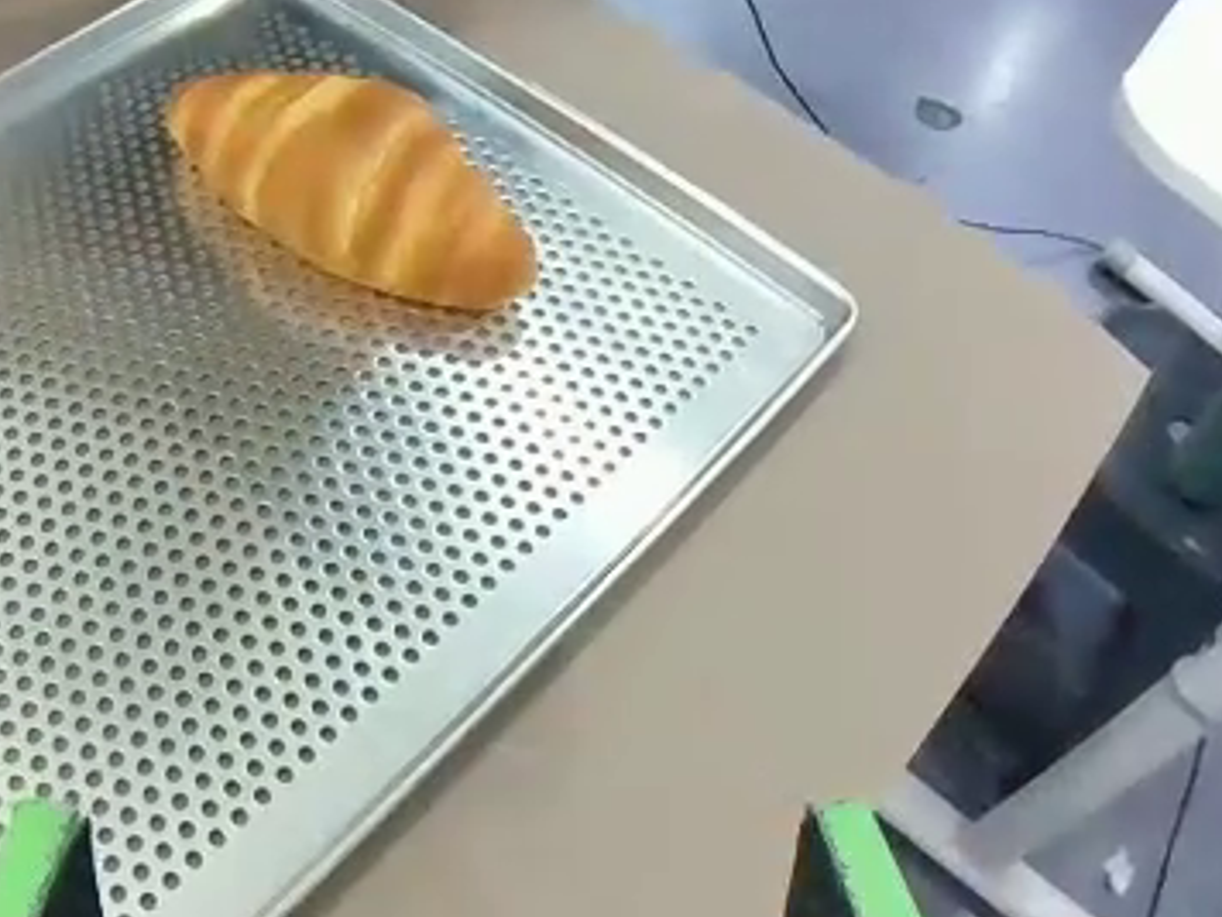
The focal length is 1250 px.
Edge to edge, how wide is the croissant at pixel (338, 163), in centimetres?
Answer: approx. 6.4cm
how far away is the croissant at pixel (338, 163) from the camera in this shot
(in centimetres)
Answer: approx. 38.4cm
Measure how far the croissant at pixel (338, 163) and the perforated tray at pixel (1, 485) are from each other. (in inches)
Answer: approx. 5.7in
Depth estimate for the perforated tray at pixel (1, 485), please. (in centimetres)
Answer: approx. 36.2cm
